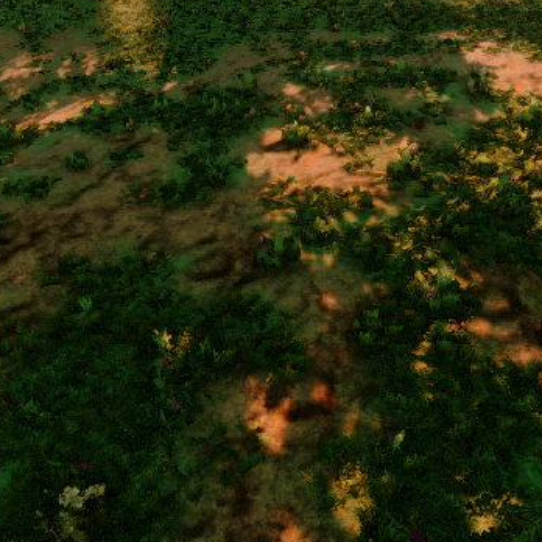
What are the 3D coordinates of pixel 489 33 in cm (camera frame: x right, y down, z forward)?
(732, -792, 1660)

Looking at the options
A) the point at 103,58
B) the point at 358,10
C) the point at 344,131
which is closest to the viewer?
the point at 344,131

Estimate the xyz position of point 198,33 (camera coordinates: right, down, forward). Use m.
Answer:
(-2.59, -8.54, 18.07)

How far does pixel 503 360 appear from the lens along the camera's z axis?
589 cm

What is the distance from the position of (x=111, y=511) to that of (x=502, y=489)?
3788 millimetres

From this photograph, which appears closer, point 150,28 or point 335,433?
point 335,433

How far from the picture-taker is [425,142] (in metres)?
10.8

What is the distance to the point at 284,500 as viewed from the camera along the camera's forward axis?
4.84 m

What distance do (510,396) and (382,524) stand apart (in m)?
2.25

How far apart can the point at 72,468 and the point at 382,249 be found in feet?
17.1

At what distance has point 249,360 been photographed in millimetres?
6307

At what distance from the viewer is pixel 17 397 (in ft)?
20.6

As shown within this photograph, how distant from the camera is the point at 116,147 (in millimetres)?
11826

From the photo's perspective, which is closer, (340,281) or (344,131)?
(340,281)

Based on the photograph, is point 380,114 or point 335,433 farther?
point 380,114

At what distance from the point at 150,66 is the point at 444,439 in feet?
49.7

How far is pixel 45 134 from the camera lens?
12858mm

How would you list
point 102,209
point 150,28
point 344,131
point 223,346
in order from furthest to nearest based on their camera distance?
point 150,28 > point 344,131 > point 102,209 > point 223,346

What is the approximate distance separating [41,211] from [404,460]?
27.0ft

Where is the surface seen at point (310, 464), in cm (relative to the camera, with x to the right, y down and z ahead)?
(41, 200, 512)

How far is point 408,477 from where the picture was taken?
4.86 meters

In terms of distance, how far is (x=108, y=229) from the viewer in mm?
9136

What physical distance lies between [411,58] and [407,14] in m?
5.16
